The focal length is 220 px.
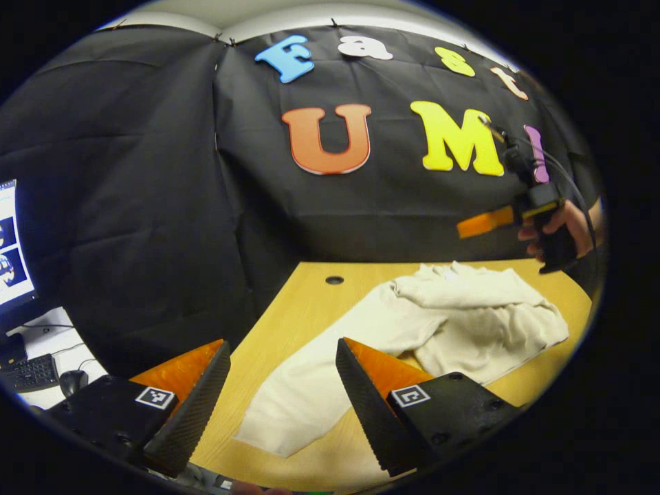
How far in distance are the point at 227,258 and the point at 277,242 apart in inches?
7.37

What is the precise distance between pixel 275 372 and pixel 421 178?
677 mm

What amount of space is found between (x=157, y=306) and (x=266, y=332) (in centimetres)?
43.5

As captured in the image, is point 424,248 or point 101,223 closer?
point 101,223

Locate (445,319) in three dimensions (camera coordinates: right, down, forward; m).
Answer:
(0.211, 0.138, 0.333)

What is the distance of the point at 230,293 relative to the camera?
708 mm

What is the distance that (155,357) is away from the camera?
0.47 m

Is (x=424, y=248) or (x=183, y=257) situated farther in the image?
(x=424, y=248)

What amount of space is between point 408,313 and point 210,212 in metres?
0.64

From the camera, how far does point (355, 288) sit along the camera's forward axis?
515mm

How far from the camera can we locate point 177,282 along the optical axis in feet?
1.79

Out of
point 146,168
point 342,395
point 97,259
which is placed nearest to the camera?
point 342,395

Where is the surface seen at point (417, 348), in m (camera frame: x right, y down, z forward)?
(0.144, 0.172, 0.289)

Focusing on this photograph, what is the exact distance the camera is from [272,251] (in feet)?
2.45

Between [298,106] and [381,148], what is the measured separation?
321 millimetres

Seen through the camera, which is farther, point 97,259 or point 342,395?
point 97,259

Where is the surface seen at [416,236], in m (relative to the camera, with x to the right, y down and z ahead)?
(0.285, -0.042, 0.677)

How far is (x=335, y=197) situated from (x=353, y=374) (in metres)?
0.62

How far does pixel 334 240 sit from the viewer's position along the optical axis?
28.13 inches

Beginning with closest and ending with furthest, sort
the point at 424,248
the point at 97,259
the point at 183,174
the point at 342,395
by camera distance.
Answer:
the point at 342,395
the point at 97,259
the point at 183,174
the point at 424,248

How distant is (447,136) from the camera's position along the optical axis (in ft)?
1.82

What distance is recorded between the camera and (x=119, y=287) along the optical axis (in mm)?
389

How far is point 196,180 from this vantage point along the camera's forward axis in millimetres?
572
